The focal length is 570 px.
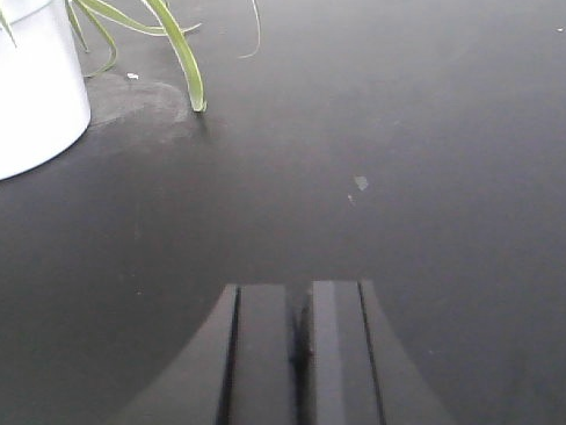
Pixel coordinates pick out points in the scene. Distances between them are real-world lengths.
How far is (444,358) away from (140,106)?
1.141ft

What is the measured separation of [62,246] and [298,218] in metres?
0.149

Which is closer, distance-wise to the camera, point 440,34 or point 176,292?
point 176,292

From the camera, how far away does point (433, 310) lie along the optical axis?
11.05 inches

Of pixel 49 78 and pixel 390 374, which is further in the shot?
pixel 49 78

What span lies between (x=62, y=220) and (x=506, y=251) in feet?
0.908

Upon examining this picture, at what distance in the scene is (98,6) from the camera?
1.918 ft

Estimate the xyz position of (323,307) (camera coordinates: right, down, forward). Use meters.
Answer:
(0.008, 0.018, 0.108)

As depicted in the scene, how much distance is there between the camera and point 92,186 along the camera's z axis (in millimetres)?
411

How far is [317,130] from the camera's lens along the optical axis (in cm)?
42.6

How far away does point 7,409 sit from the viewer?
0.905 ft

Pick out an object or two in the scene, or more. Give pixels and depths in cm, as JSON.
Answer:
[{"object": "white pot", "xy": [11, 76], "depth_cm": 40.1}]

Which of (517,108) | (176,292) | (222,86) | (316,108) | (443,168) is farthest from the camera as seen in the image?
(222,86)

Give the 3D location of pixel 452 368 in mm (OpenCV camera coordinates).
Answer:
(75, 68, 255)

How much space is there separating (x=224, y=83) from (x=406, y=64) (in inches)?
6.39

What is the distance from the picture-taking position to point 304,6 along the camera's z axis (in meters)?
0.634

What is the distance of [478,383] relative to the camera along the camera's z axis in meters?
0.247

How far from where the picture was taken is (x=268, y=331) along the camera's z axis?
10.4 centimetres
